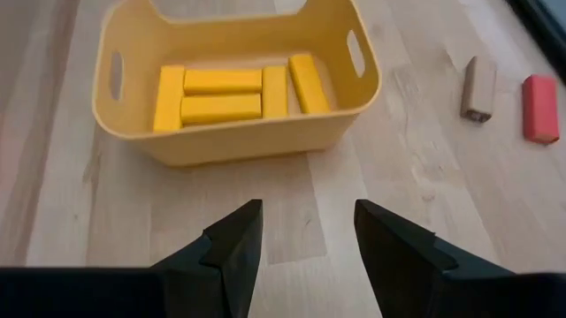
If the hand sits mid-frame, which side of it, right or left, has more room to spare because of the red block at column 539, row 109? left
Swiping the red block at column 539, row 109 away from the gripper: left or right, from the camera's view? right
